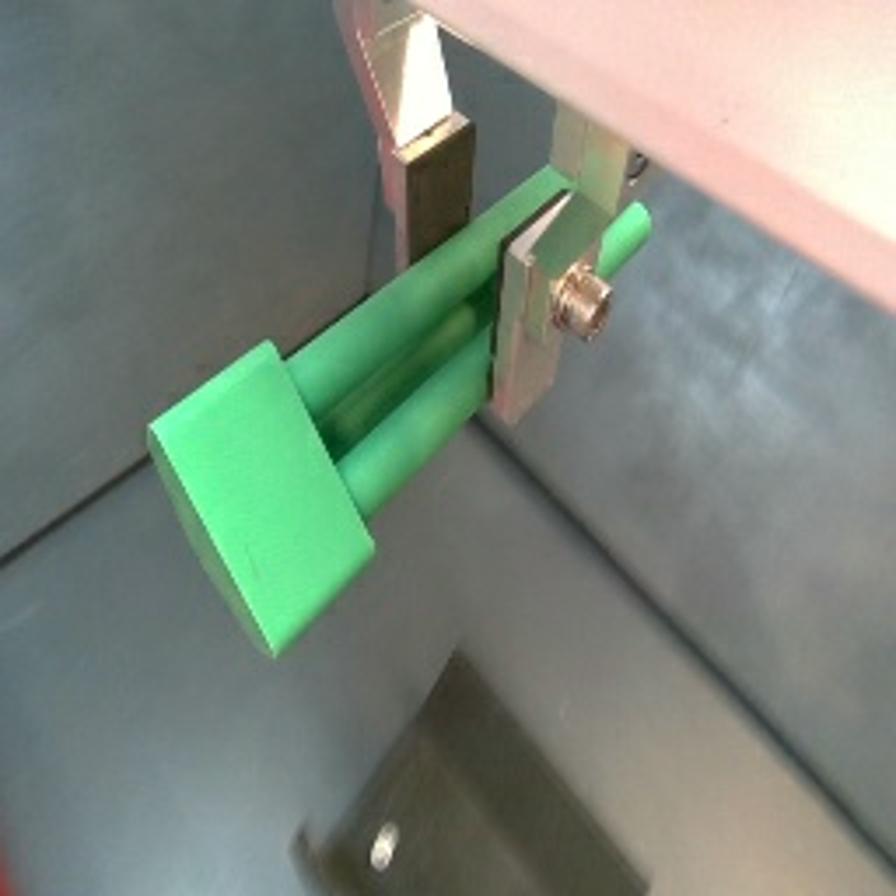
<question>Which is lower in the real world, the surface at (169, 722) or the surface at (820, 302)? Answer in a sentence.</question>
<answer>The surface at (169, 722) is lower.</answer>
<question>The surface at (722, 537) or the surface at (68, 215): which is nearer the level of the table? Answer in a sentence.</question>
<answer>The surface at (722, 537) is lower.</answer>
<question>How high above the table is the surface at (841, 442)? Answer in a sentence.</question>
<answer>Its height is 3.7 inches.</answer>
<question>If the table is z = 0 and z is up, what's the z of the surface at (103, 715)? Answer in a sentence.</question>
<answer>It's 0.0 inches up.</answer>
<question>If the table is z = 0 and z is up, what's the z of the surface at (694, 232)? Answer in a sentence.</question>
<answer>It's 4.6 inches up.</answer>
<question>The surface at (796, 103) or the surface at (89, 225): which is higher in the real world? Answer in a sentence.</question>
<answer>It's the surface at (796, 103).</answer>
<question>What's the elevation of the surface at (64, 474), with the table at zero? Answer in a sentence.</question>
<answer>It's 0.8 inches up.</answer>
